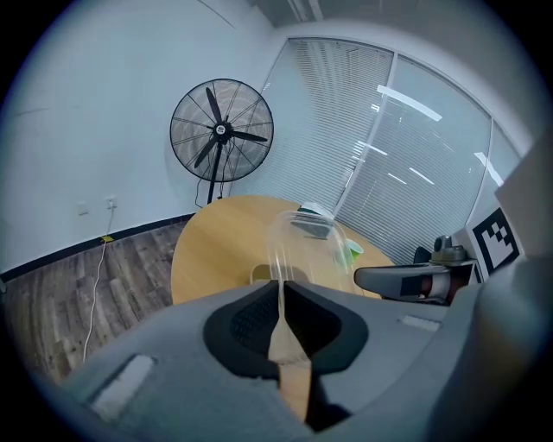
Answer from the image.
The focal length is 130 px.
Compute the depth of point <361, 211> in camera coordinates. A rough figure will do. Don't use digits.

Eighty-nine centimetres.

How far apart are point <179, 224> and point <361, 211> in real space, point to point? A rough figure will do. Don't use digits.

One hundred eighty-one centimetres.

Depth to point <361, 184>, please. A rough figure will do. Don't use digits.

Eighty-five centimetres.

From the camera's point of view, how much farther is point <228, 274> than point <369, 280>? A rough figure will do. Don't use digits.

Eleven centimetres.

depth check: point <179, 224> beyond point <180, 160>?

Yes.

